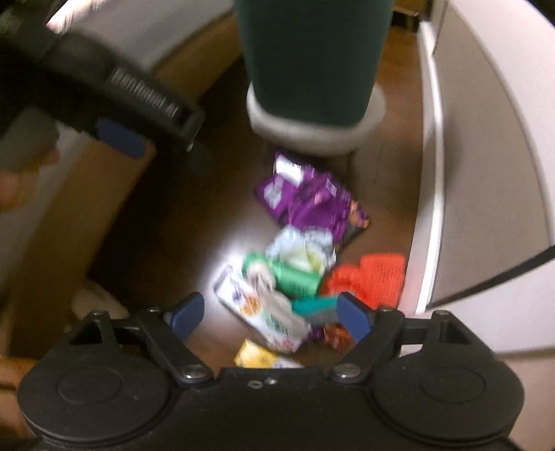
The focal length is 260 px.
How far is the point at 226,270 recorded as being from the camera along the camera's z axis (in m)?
0.483

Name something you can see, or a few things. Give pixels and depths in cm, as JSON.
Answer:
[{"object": "green packet", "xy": [295, 278], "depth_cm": 43.0}, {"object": "yellow packet", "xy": [256, 357], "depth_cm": 39.8}, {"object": "purple wrapper", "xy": [312, 204], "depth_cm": 45.0}, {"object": "white carton", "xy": [256, 308], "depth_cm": 39.7}]

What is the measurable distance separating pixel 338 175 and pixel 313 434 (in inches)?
22.47

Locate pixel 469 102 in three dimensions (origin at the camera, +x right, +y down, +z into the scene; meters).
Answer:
(0.341, -0.231, 0.307)

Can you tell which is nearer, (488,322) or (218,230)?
(488,322)

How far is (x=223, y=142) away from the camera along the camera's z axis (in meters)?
0.599

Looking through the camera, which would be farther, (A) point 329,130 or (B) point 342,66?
(A) point 329,130

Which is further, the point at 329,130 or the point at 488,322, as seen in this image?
the point at 329,130

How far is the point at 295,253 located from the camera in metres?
0.443

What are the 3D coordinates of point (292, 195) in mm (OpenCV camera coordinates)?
(36, -73, 459)

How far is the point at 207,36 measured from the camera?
396mm

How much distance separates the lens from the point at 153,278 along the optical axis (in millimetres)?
482

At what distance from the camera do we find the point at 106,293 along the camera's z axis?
1.524 feet

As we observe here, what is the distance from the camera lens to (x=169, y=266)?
49.1cm

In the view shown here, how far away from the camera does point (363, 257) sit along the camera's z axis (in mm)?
494

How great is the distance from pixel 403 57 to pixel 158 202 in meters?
1.033

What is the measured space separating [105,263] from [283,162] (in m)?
0.449

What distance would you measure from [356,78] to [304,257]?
0.965ft
